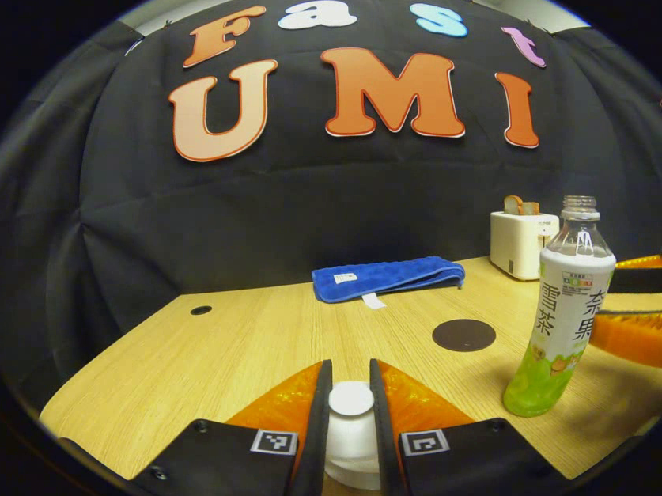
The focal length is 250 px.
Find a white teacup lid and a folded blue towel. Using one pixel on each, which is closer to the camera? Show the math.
White teacup lid: at (351, 401), depth ~ 10.3 cm
Folded blue towel: at (387, 278), depth ~ 59.1 cm
Compare the depths: 10.3 < 59.1
Closer to the camera: white teacup lid
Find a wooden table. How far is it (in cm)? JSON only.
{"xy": [221, 363], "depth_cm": 31.5}
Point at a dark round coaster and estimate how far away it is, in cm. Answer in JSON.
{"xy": [464, 335], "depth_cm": 34.3}
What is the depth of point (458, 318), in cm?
40.1
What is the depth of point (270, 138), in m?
0.533
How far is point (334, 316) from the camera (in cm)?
48.0
